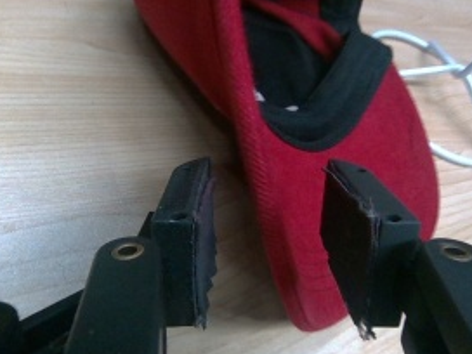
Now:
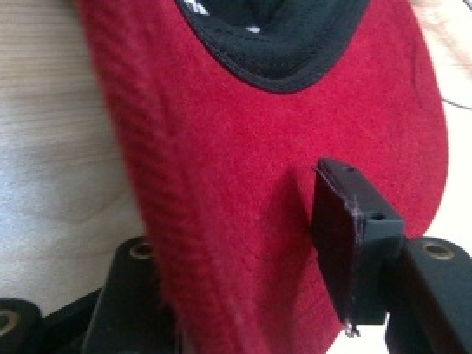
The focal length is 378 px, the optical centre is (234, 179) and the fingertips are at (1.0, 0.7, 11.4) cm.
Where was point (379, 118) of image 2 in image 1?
[383, 171]
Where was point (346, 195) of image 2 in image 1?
[360, 196]
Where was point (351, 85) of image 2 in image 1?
[362, 147]
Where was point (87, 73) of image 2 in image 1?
[188, 136]
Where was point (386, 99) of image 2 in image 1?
[389, 158]
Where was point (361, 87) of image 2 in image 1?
[370, 149]
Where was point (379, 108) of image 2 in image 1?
[383, 164]
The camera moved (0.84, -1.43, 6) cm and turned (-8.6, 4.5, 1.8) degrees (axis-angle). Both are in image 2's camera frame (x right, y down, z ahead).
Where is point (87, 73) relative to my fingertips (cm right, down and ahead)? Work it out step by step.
In image 1: (188, 136)
Lens distortion: small
Without the rotation = (188, 136) rotated by (8.6, -4.5, -1.8) degrees = (153, 78)
Disparity in x = 153 - 87 = 66 px
Pixels from centre = 153 - 234 = -81 px
Depth = (focal length × move right - pixels from centre × move ahead) / disparity = (378 × 0.84 - (-81) × 6) / 66 = (317.52 - (-486)) / 66 = 803.52 / 66 = 12.2 cm
Right of the camera = (x - centre x) × depth / focal length = (87 - 234) × 12.2 / 378 = -4.7 cm
Down from the camera = (y - centre y) × depth / focal length = (73 - 179) × 12.2 / 378 = -3.4 cm
Offset = (right, down, depth) - fingertips = (-4.7, -3.4, 12.2) - (1.0, 0.7, 11.4) = (-5.7, -4.1, 0.8) cm
Between the fingers? no
